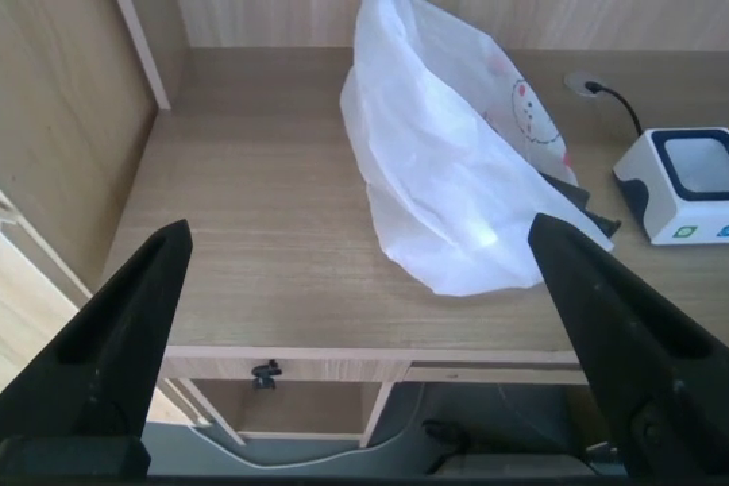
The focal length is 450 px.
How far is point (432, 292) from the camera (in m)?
0.432
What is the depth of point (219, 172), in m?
0.516
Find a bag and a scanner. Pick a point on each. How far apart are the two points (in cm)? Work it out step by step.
Bag: pixel (452, 161), depth: about 39.2 cm
Scanner: pixel (689, 182), depth: about 43.1 cm
Difference in the image plane: about 24.2 cm
Depth difference = 43.1 - 39.2 = 3.9 cm
Total distance = sqrt(difference in the image plane^2 + depth difference^2) = sqrt(24.2^2 + 3.9^2) = 24.5 cm
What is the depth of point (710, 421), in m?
0.069
